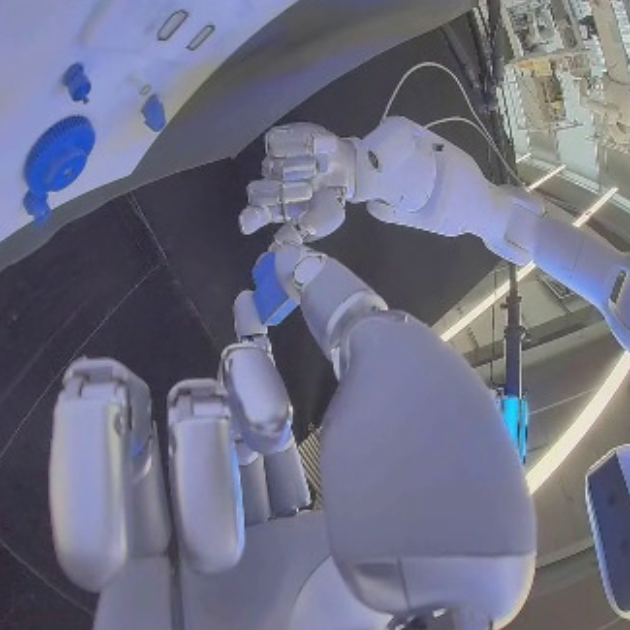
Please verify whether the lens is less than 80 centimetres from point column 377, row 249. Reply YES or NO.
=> NO
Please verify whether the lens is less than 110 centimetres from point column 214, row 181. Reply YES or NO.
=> YES
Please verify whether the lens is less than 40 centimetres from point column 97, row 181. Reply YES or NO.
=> YES
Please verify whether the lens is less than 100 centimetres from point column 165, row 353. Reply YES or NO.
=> YES
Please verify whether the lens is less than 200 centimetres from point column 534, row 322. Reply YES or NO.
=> NO
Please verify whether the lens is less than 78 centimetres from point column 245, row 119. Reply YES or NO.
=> YES
